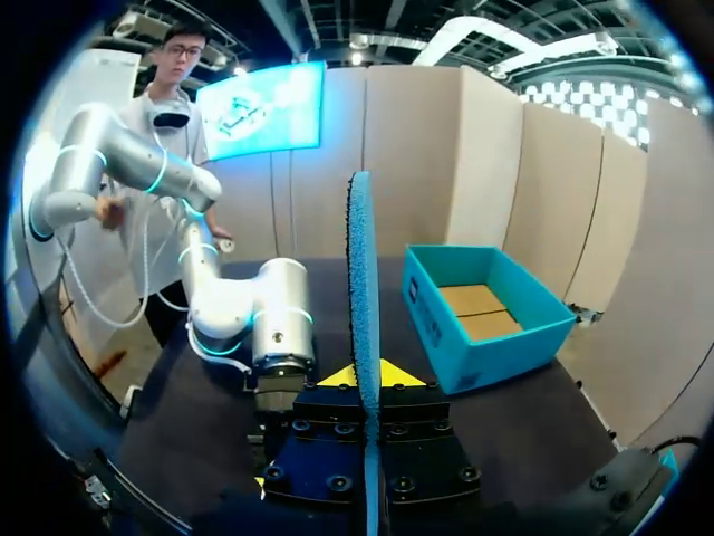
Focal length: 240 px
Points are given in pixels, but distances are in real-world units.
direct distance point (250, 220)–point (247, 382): 78.3 in
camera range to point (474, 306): 24.4 in
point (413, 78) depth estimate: 46.9 in
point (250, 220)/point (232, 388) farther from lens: Point (250, 220)
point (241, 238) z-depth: 78.4 in
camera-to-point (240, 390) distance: 13.9 in
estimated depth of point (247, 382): 11.4 in
